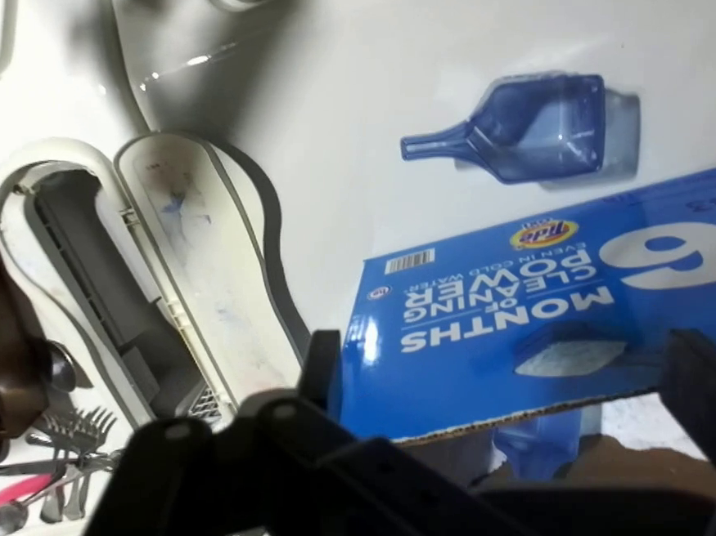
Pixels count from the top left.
Of the similar blue scoop at 545,130 and the spot at pixel 173,283, nearest the camera position is the similar blue scoop at 545,130.
The distance from the camera to the translucent blue scooper at 538,446 comes out to 40.0 cm.
The image puts the spot at pixel 123,485 at a depth of 9.6 cm.
Seen from the camera, the spot at pixel 623,203 lies at a depth of 43.0 cm.
The Euclidean distance from the spot at pixel 240,457 to the spot at pixel 173,283 measures 43.3 cm.
Of the spot at pixel 2,417 and the spot at pixel 645,216, the one sitting further away is the spot at pixel 2,417.
The spot at pixel 240,457 lies at roughly 11.1 cm from the camera.
In this image, the depth of the spot at pixel 547,171 is roughly 41.0 cm.
